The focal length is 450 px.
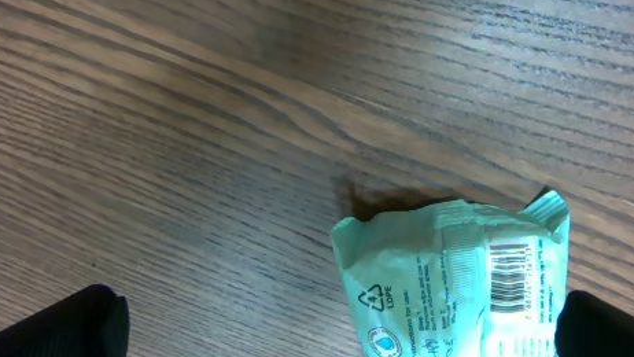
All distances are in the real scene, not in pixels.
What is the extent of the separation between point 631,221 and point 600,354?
0.101 m

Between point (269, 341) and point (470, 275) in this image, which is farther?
point (269, 341)

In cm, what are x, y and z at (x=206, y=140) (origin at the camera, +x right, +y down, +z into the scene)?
(-4.2, -1.5, 17.1)

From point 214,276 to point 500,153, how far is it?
0.124 metres

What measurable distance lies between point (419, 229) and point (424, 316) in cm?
3.0

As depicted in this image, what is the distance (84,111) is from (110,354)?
0.359ft

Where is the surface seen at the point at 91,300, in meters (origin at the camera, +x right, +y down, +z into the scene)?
(-0.044, 0.024, 0.090)

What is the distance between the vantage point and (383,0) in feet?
0.476

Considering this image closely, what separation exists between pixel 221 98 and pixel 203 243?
0.061 metres

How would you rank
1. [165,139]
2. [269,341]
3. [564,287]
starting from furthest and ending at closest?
[269,341] → [165,139] → [564,287]

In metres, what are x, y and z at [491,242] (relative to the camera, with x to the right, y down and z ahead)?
(0.061, 0.022, 0.153)

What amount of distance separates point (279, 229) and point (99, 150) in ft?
0.256

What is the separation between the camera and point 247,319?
0.640 ft

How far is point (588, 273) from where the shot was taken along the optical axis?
0.166m

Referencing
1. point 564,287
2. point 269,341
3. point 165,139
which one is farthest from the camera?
point 269,341

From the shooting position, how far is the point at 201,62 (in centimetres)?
16.1

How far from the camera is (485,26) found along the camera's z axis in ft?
0.470

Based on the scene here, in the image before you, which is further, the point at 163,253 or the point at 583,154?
the point at 163,253

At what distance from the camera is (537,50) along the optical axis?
5.63 inches

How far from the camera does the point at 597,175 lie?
0.503 feet

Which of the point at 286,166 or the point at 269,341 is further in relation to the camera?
the point at 269,341

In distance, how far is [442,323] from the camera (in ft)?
0.504

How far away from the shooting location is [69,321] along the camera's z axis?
8.2 centimetres
